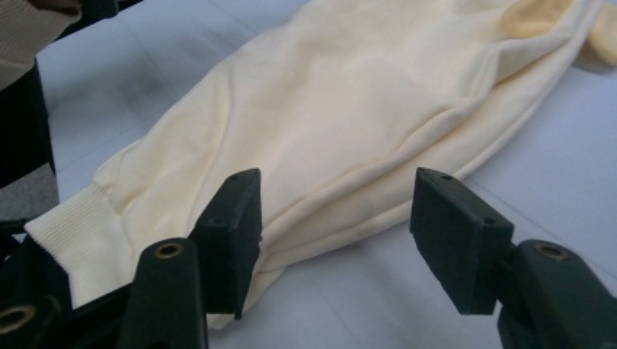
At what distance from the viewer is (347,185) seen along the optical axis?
14.1 cm

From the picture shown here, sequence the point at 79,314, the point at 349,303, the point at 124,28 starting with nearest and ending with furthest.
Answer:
1. the point at 79,314
2. the point at 349,303
3. the point at 124,28

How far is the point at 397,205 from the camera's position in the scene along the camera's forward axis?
5.80 inches

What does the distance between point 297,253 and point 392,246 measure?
0.146 ft

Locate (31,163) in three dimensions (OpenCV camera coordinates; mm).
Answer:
(-940, -35, 1067)

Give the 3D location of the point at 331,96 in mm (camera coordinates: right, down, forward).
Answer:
(13, -44, 181)

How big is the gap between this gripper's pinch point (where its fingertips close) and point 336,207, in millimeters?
36

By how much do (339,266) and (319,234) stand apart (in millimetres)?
19

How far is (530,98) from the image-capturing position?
16.4cm

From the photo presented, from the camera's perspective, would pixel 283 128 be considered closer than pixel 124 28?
Yes

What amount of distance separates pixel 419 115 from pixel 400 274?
0.246 ft

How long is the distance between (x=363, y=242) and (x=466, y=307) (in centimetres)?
8.0

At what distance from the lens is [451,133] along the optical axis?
0.15m

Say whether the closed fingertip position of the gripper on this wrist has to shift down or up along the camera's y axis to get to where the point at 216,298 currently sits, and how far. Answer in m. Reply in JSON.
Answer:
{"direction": "down", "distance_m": 0.022}

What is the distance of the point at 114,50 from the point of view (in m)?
0.34

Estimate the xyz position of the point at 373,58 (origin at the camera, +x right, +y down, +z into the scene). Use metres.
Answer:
(0.040, -0.071, 0.195)

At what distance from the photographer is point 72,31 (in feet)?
1.29

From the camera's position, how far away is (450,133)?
155 millimetres

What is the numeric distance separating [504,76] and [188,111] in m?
0.18

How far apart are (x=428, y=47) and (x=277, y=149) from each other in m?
0.12

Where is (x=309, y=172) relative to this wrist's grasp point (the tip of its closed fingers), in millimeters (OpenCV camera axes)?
(-8, -7, 37)

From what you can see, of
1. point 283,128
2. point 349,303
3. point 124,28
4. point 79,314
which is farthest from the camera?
point 124,28

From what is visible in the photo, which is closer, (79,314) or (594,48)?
(79,314)

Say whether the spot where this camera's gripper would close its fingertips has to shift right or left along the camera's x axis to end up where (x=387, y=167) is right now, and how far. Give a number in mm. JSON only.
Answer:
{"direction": "right", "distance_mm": 28}

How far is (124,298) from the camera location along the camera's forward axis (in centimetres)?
6.4

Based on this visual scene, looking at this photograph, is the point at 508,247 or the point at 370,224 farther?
the point at 370,224

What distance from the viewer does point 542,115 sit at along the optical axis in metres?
0.17
